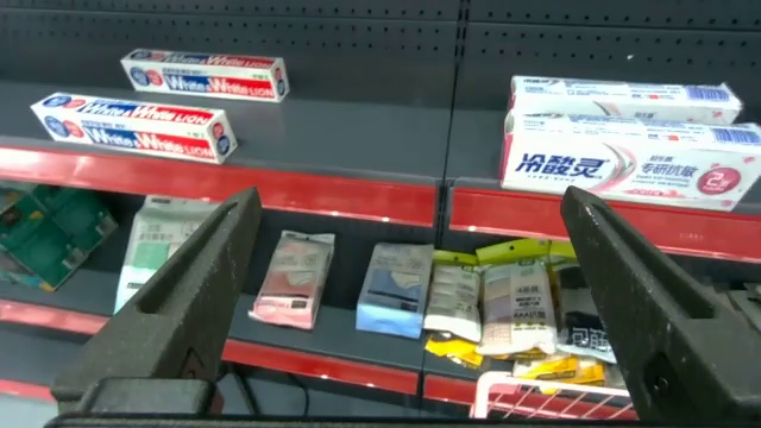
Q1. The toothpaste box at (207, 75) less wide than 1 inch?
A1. no

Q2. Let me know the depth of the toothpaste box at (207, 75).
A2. about 19.1 inches

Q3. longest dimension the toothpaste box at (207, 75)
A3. about 8.4 inches

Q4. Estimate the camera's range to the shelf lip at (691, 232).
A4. about 13.0 inches

